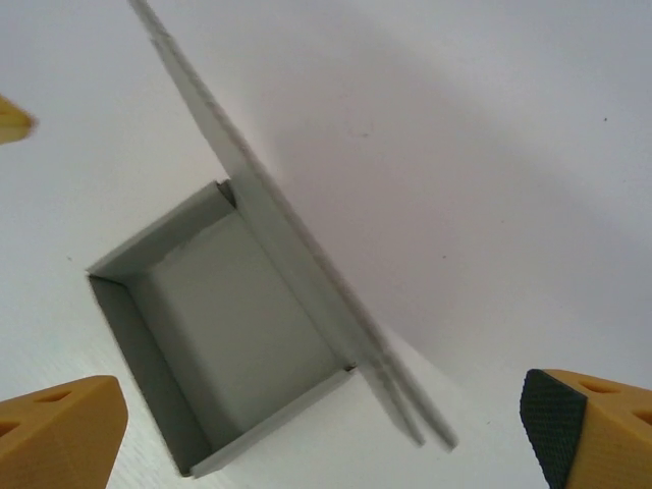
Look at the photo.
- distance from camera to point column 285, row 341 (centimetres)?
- approx. 27 cm
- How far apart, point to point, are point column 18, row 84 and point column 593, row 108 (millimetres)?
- approx. 476 mm
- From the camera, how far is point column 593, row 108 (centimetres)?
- approx. 29 cm
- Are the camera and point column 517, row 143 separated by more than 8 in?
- yes
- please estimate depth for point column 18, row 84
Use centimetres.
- approx. 35 cm
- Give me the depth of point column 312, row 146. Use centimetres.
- approx. 30 cm
